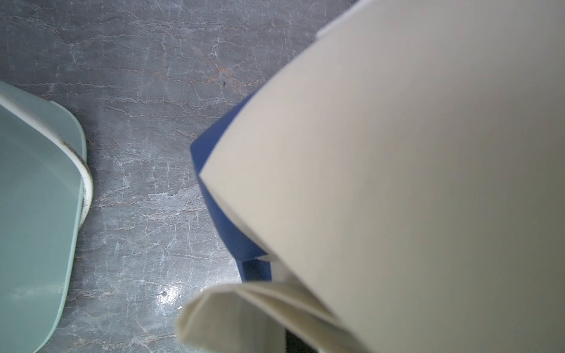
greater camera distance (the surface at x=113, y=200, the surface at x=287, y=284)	The surface at x=113, y=200
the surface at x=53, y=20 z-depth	214 mm
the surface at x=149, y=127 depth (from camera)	231 mm
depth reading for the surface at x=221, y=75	250 mm
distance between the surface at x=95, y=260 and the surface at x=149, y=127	145 mm
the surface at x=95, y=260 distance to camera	215 mm
